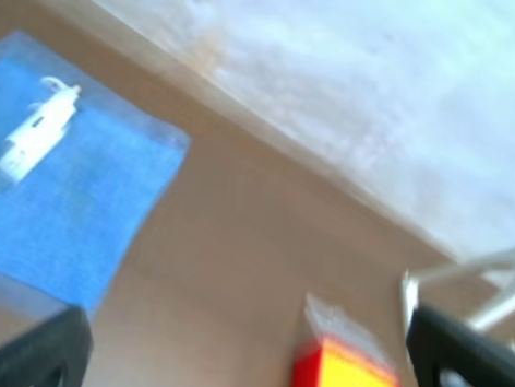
remaining end effector advance to the blue cloth seen at (49, 233) (centimeters): 23.5
lateral correction for the blue cloth seen at (49, 233): left
